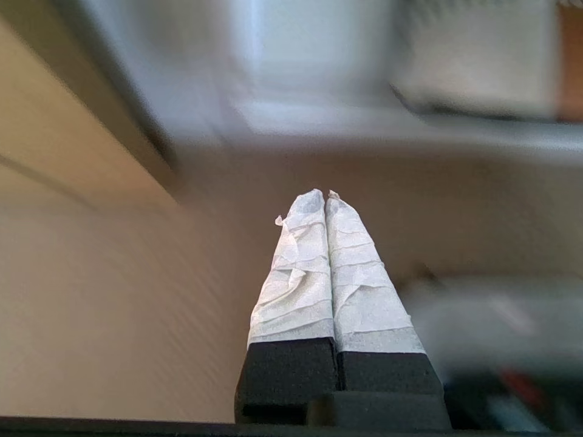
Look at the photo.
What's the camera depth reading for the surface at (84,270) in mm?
Approximately 695 mm.
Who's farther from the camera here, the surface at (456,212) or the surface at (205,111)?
The surface at (456,212).
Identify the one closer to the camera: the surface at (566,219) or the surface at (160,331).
The surface at (160,331).
